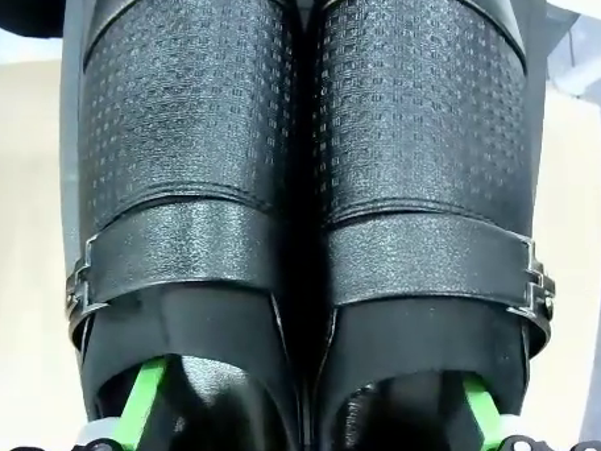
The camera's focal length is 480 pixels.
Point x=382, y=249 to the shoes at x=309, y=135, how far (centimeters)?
4.6 cm.
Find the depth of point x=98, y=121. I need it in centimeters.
13.2 cm.
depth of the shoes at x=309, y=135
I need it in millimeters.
146 mm.
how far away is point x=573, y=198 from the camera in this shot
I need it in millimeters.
290 mm.
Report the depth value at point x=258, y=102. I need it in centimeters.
13.4 cm.
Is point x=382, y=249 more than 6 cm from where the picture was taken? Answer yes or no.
Yes.
